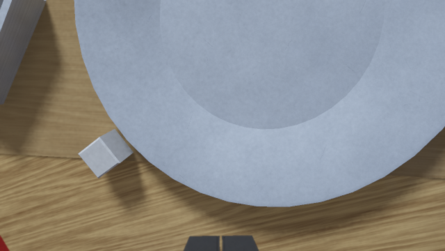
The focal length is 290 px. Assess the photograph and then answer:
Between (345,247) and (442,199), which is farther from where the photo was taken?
(345,247)

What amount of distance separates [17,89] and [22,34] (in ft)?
0.168

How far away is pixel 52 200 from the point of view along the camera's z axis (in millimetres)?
278

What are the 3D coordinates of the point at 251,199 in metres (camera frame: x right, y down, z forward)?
(0.022, 0.056, 0.219)

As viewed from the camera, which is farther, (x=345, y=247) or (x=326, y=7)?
(x=345, y=247)

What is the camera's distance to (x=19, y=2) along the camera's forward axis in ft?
0.671

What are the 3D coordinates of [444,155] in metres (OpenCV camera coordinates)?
(0.161, 0.022, 0.208)

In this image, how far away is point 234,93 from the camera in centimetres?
21.7

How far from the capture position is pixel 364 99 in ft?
0.656

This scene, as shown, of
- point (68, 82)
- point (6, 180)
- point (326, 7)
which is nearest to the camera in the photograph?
point (326, 7)

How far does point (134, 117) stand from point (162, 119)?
21 mm

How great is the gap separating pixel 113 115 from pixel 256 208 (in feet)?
0.455

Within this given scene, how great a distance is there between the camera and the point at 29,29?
0.748 ft

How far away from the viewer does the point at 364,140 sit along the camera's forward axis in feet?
0.660

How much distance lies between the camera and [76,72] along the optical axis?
23.7 cm

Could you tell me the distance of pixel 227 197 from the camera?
0.222 metres

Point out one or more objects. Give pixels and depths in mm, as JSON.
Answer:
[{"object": "plate", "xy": [269, 90], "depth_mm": 212}, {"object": "block", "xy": [106, 152], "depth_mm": 223}]

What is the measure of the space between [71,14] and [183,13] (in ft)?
0.300
